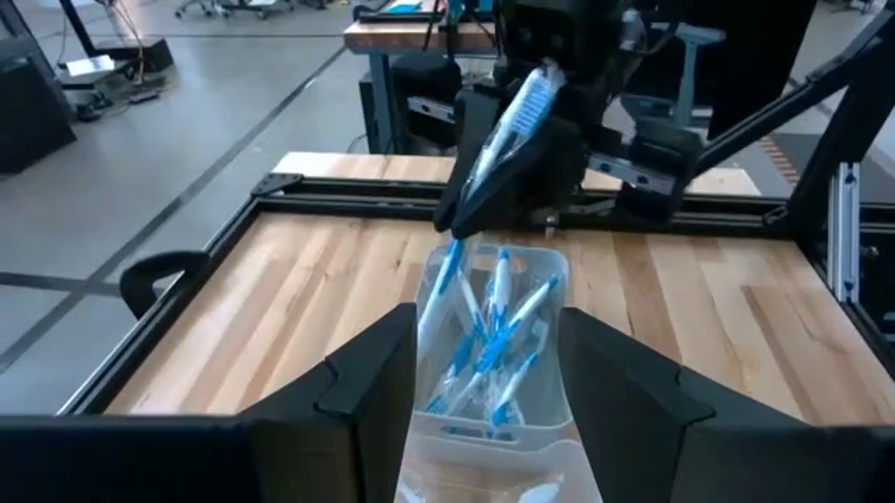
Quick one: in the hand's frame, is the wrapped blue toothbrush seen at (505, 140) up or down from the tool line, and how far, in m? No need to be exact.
up by 0.03 meters

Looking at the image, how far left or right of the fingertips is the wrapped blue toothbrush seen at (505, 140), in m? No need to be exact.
right by 0.02 meters

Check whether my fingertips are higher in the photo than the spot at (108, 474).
yes

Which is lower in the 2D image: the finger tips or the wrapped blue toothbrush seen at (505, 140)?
the finger tips

